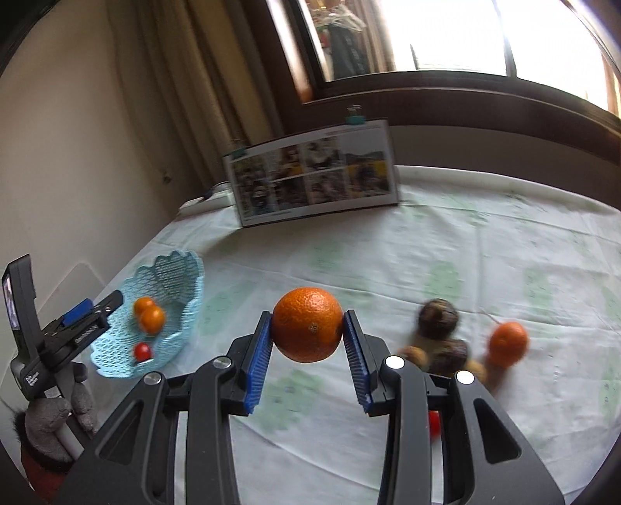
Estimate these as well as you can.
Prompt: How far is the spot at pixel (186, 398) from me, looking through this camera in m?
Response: 0.064 meters

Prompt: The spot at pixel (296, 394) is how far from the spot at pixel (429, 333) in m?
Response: 0.127 meters

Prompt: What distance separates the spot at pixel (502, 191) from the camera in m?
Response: 0.311 meters

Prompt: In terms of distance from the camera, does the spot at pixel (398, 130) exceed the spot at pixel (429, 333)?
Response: yes

